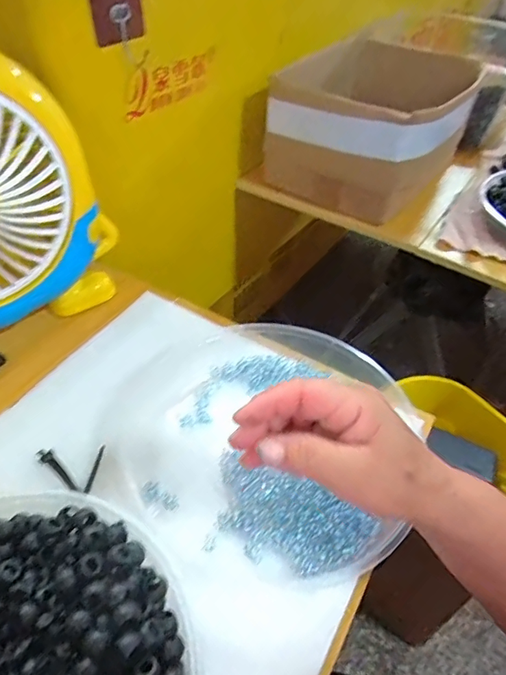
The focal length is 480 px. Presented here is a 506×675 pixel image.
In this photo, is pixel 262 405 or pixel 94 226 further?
pixel 94 226

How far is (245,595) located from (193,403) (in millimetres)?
165

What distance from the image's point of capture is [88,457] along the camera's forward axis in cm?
39.3

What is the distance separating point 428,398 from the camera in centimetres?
69.4

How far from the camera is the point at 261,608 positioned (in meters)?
0.32

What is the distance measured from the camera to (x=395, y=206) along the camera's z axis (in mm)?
699

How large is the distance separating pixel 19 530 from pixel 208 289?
690mm

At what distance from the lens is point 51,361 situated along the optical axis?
0.57m

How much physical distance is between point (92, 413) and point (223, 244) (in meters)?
0.55

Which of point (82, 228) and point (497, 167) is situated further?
point (497, 167)

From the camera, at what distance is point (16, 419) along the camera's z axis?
42.8 cm

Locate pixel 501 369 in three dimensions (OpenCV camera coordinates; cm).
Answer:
(59.1, 7.6, 114.8)

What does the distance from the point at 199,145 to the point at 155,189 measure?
0.11m

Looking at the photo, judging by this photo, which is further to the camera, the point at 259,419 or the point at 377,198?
the point at 377,198

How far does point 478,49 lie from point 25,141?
1711mm

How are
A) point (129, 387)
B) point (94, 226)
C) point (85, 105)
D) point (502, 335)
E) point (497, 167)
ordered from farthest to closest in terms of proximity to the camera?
point (502, 335) → point (497, 167) → point (85, 105) → point (94, 226) → point (129, 387)

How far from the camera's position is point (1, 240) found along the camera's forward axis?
43.3cm

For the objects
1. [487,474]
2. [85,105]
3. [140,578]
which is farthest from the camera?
[85,105]

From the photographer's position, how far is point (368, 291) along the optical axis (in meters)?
1.09

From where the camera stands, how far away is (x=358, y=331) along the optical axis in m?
1.18

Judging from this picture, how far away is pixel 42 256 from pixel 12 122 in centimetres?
12.3

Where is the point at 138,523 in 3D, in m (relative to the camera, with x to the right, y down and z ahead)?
(-0.076, 0.122, 0.318)

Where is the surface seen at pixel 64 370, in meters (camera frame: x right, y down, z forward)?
(-0.185, 0.032, 0.474)
